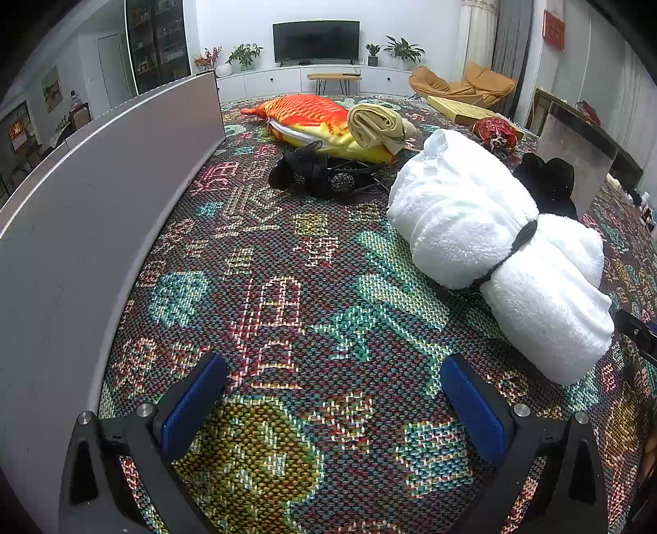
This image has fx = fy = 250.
[request] For the white fleece roll at (493, 238) and the rolled beige cloth at (378, 123), whose distance to the camera is larger?
[A] the white fleece roll
[B] the rolled beige cloth
[reply] [B]
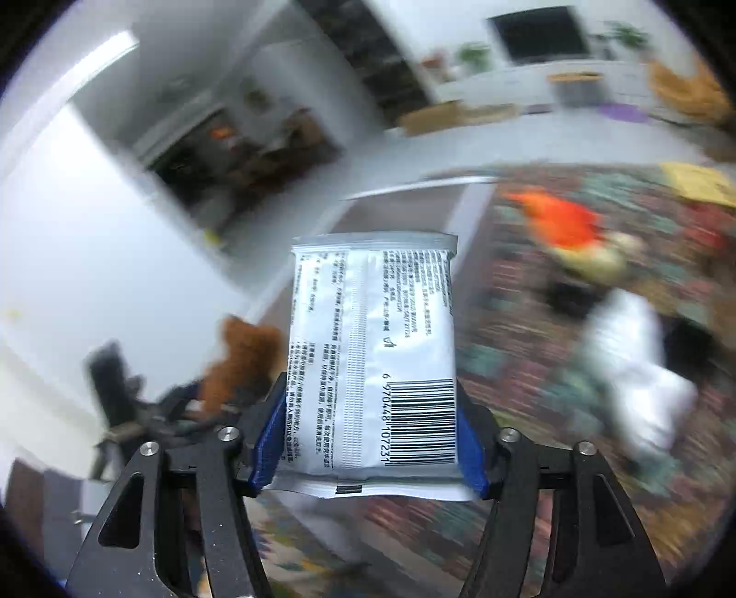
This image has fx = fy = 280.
[request] For the spot at pixel (175, 100) and the spot at pixel (356, 215), whose distance to the camera is larger?
[A] the spot at pixel (356, 215)
[B] the spot at pixel (175, 100)
[reply] [B]
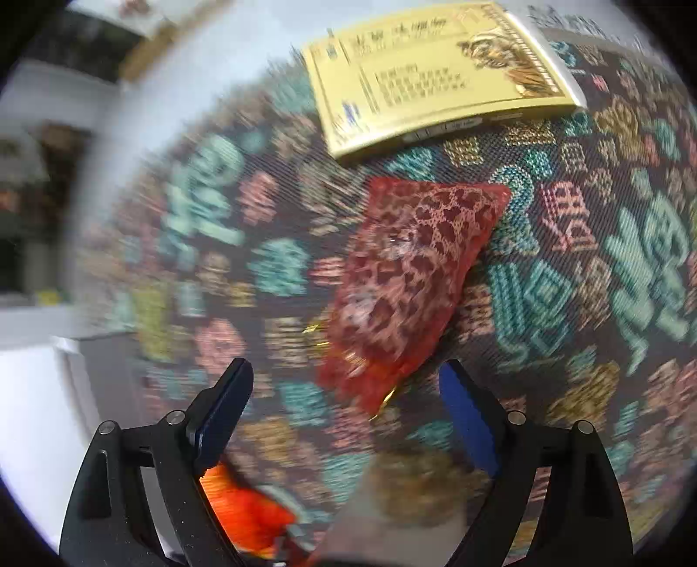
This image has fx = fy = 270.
[request] For the spot at pixel (326, 514) and the spot at pixel (557, 360), whose distance to the camera is larger?
[A] the spot at pixel (557, 360)
[B] the spot at pixel (326, 514)
[reply] [B]
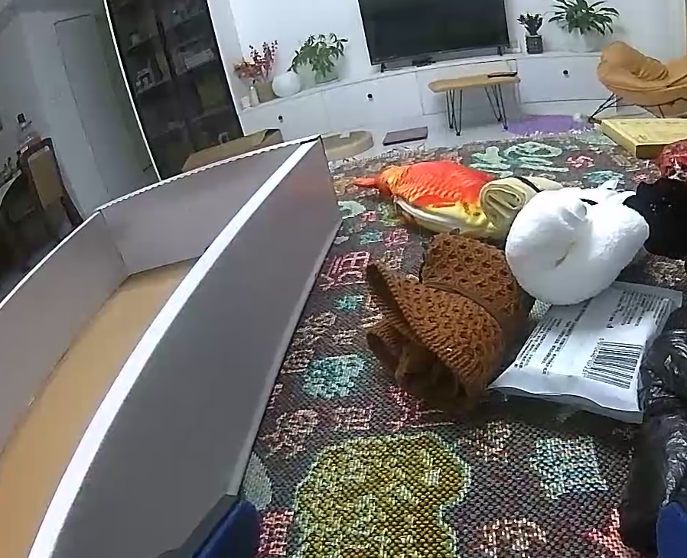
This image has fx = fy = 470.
[request] For the spot at pixel (268, 270) and the box at (66, 359), whose distance to the camera is larger?
[A] the spot at pixel (268, 270)
[B] the box at (66, 359)
[reply] [B]
